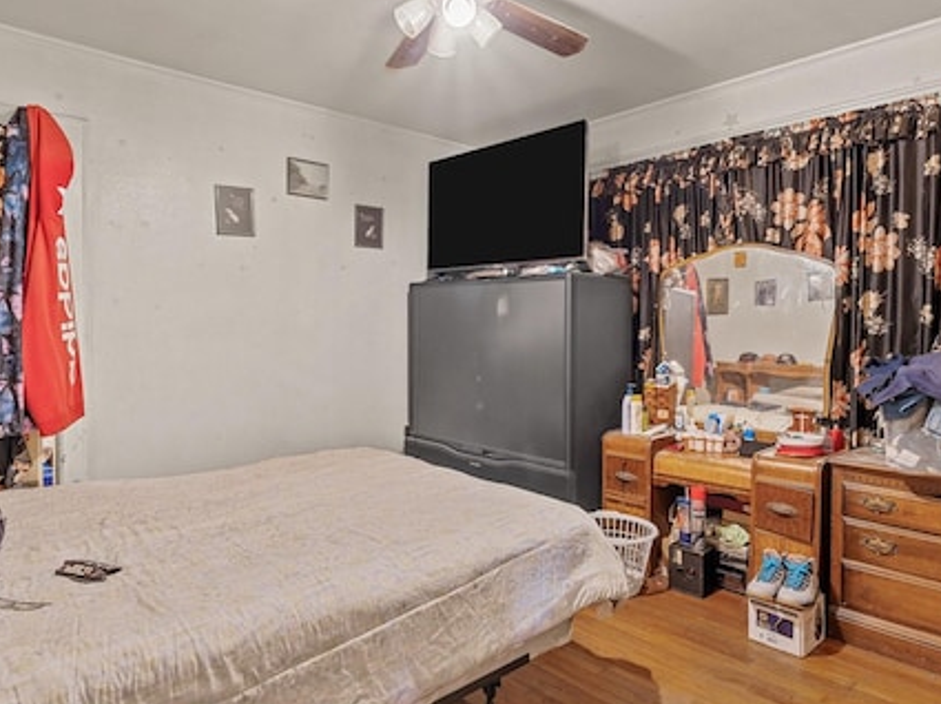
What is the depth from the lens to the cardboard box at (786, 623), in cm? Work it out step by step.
Edge pixels: (747, 626), (826, 626)
Real span across the line of sight ≈ 31.1 cm
Apparent span = 826 − 747 = 79 px
Focal length ≈ 630 px
Distance = focal length × real span ÷ apparent span = 630 × 31.1 ÷ 79 = 248.0 cm
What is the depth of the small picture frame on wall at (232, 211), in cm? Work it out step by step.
Edge pixels: (234, 185), (234, 237)
Real span across the line of sight ≈ 27.6 cm
Apparent span = 237 − 185 = 52 px
Distance = focal length × real span ÷ apparent span = 630 × 27.6 ÷ 52 = 334.4 cm
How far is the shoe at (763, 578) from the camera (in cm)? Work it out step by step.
Edge pixels: (778, 551), (756, 598)
Real span across the line of sight ≈ 21.3 cm
Apparent span = √((778 − 756)² + (598 − 551)²) = 52 px
Distance = focal length × real span ÷ apparent span = 630 × 21.3 ÷ 52 = 258.1 cm
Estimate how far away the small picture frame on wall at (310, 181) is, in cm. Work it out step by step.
Edge pixels: (286, 178), (330, 178)
Real span across the line of sight ≈ 25.9 cm
Apparent span = 330 − 286 = 44 px
Distance = focal length × real span ÷ apparent span = 630 × 25.9 ÷ 44 = 370.8 cm
